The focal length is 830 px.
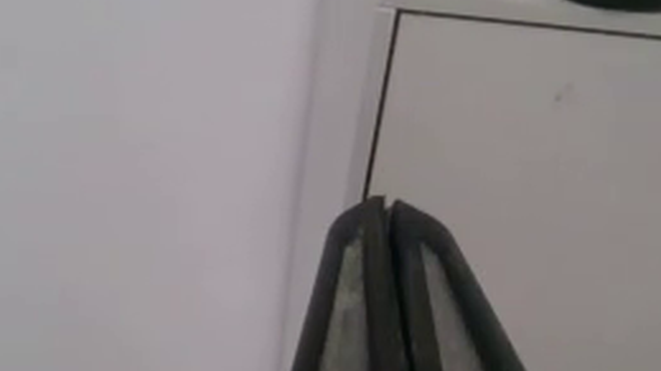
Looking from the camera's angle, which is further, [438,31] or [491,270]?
[491,270]

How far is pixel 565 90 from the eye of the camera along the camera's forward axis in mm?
449

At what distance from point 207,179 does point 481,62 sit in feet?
1.454

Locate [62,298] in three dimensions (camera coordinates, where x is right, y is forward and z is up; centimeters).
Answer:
(-29.8, 89.6, -12.5)

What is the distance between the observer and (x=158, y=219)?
2.783ft

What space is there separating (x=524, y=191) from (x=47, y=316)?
0.622 metres

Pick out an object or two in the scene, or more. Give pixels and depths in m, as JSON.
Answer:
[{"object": "cabinet", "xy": [578, 229], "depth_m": 0.503}]

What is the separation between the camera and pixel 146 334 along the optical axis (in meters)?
0.931

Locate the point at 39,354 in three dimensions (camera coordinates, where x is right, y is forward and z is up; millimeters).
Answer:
(-341, 938, -197)

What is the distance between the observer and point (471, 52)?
1.417 feet

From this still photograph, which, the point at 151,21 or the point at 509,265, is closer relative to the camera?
the point at 509,265

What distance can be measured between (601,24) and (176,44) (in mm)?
426

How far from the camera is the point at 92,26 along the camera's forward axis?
739mm

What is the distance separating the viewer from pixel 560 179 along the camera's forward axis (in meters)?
0.480

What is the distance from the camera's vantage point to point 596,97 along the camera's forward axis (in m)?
0.453

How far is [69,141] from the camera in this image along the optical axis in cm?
79.4

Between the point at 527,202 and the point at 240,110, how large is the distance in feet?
1.217

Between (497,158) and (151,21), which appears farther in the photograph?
(151,21)
